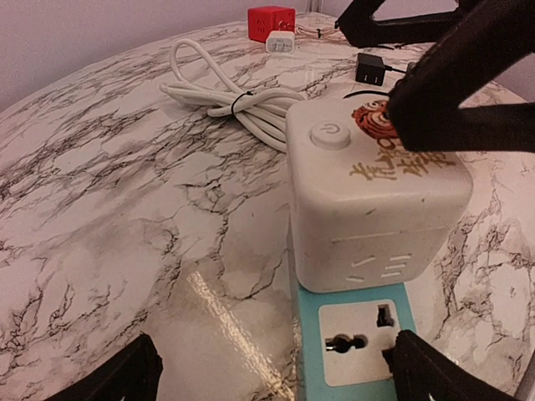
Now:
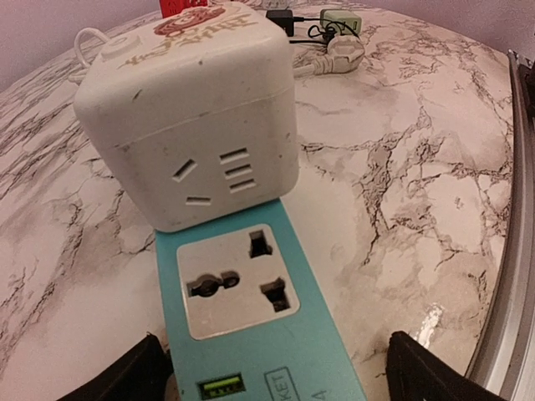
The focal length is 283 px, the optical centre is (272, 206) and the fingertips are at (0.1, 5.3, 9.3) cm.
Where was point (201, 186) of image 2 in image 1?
[365, 271]
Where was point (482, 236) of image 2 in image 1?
[525, 325]
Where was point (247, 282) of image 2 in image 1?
[373, 346]
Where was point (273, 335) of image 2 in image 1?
[386, 391]
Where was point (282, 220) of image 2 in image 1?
[403, 300]
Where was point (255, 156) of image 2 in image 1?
[413, 258]
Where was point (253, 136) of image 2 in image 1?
[422, 247]
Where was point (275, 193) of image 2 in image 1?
[406, 279]
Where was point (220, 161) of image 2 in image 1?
[390, 258]
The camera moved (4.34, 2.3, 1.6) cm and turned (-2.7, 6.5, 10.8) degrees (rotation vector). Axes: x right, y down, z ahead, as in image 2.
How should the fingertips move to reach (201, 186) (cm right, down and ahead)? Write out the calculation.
In image 1: (365, 271)
Lens distortion: small
Corrected for the turn = (365, 271) rotated by (2.7, -6.5, -10.8) degrees = (339, 241)
Shift in x = 339 - 201 = 138 px
Pixels from centre = 339 - 272 = 67 px
Depth = (focal length * move right - pixels from centre * move ahead) / shift = (283 * 4.34 - 67 * 1.6) / 138 = (1228.22 - 107.2) / 138 = 1121.02 / 138 = 8.1 cm
Right of the camera = (x - centre x) * depth / focal length = (201 - 272) * 8.1 / 283 = -2.0 cm
Down from the camera = (y - centre y) * depth / focal length = (186 - 206) * 8.1 / 283 = -0.6 cm
From the fingertips = (right, down, depth) - fingertips = (-2.0, -0.6, 8.1) - (0.1, 5.3, 9.3) = (-2.1, -5.9, -1.2) cm
Between the fingers? no
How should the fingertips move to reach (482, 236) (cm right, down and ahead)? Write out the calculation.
In image 1: (525, 325)
Lens distortion: too large to triangulate
Depth by eye: about 12.3 cm
Right of the camera: about 11.3 cm
Down from the camera: about 1.6 cm
From the fingertips = (right, down, depth) - fingertips = (11.3, 1.6, 12.3) - (0.1, 5.3, 9.3) = (11.2, -3.7, 3.0) cm
Between the fingers? no
